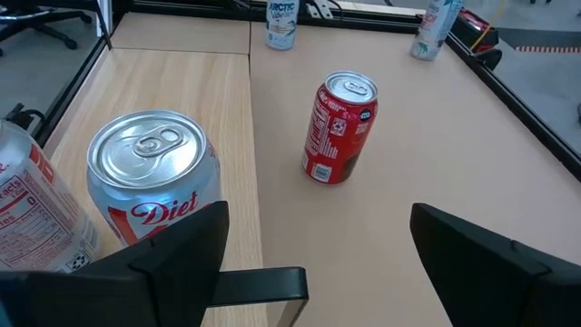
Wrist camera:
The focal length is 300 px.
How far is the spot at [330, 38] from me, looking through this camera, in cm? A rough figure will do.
67 cm

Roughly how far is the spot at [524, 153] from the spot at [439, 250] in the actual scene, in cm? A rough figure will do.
50 cm

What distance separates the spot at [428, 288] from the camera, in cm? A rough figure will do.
29 cm

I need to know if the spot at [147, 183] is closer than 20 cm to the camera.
Yep

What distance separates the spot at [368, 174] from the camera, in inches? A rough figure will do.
15 in

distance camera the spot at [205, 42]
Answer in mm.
565 mm

